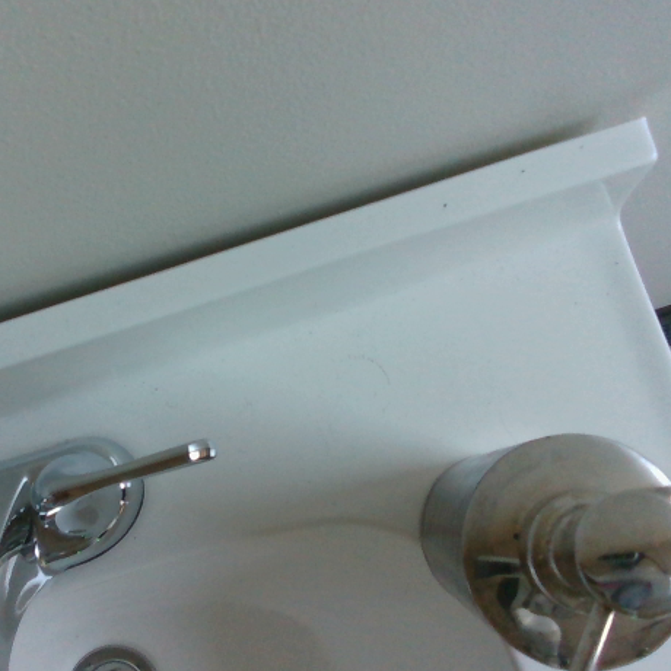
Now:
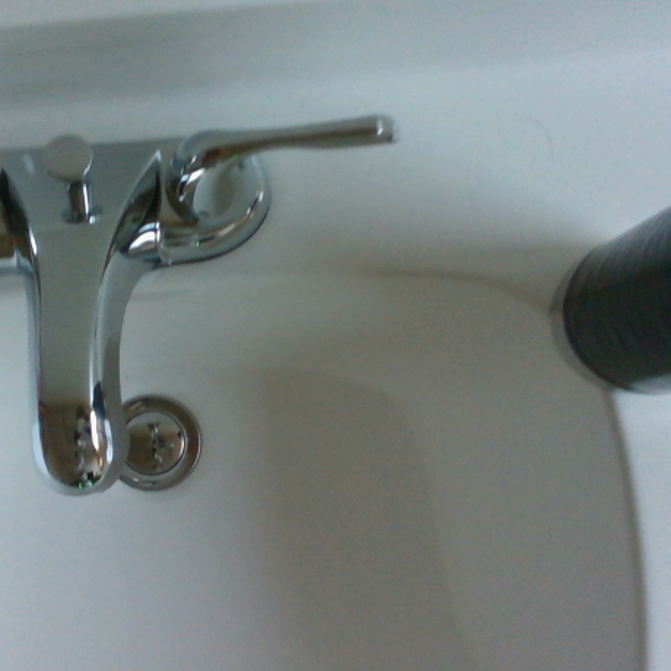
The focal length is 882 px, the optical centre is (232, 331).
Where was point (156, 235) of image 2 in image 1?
[37, 553]
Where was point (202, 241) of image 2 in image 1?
[87, 542]
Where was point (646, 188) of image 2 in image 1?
[483, 399]
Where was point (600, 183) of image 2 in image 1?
[439, 403]
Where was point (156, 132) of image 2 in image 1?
[29, 444]
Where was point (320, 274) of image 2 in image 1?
[204, 544]
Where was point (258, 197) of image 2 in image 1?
[126, 486]
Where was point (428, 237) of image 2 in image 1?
[295, 486]
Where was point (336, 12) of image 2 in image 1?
[157, 319]
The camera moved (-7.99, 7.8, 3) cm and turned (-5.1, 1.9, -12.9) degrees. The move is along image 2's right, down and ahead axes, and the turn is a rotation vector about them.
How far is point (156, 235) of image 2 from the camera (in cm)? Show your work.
Match in image 1: (37, 553)
Lens distortion: small
Corrected for the turn = (37, 553) rotated by (5.1, -1.9, 12.9) degrees = (-26, 422)
Disparity in y = 422 − 235 = 187 px
Pixels from centre = 422 − 331 = 91 px
Depth = (focal length × move down − pixels from centre × move ahead) ÷ disparity = (882 × 7.8 − 91 × 3) ÷ 187 = (6879.6 − 273) ÷ 187 = 6606.6 ÷ 187 = 35.3 cm
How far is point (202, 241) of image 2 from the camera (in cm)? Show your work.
Match in image 1: (87, 542)
Lens distortion: small
Corrected for the turn = (87, 542) rotated by (5.1, -1.9, 12.9) degrees = (25, 422)
Disparity in y = 422 − 241 = 181 px
Pixels from centre = 422 − 331 = 91 px
Depth = (focal length × move down − pixels from centre × move ahead) ÷ disparity = (882 × 7.8 − 91 × 3) ÷ 181 = (6879.6 − 273) ÷ 181 = 6606.6 ÷ 181 = 36.5 cm
